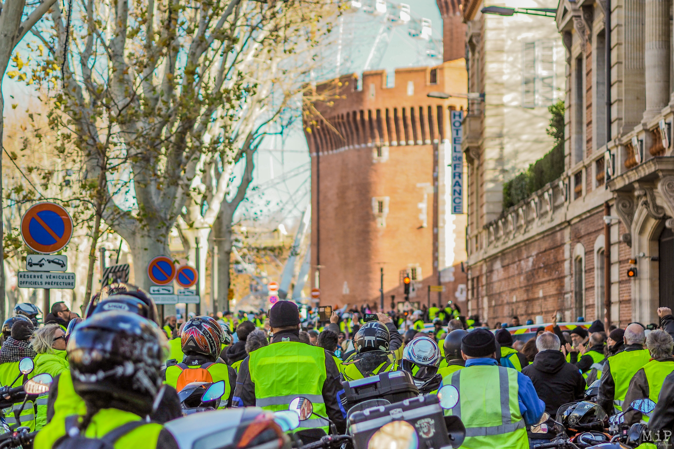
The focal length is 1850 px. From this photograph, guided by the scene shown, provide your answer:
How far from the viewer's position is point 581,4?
42.7m

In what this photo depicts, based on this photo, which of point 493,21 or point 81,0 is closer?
point 81,0

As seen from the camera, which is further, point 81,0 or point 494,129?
point 494,129

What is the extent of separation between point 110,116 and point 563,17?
1996 cm

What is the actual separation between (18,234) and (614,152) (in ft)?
42.1

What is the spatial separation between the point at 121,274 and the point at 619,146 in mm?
10038

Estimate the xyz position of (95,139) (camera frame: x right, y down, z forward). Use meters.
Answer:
(-4.18, -1.47, 32.03)

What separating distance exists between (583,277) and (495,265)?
75.8 feet

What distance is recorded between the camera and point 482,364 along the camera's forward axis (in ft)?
30.2

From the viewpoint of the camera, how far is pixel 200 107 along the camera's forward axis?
35.4 metres

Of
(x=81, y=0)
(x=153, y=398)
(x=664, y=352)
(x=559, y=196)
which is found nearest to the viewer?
(x=153, y=398)

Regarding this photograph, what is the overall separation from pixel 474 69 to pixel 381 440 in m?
67.6

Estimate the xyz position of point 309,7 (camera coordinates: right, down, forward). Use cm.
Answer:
(-67, -526, 4472)

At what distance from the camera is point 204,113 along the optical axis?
3647 centimetres

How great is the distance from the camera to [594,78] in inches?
1660

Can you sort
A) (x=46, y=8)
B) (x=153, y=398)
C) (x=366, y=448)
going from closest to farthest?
(x=153, y=398), (x=366, y=448), (x=46, y=8)

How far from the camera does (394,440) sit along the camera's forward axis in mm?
6883

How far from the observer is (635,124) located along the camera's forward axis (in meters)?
36.9

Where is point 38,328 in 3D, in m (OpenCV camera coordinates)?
(-2.32, 0.81, 14.40)

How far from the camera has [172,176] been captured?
35062mm

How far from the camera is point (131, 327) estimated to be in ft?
15.6

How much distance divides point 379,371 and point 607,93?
2647 cm

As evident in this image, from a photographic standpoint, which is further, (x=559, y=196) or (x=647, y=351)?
(x=559, y=196)
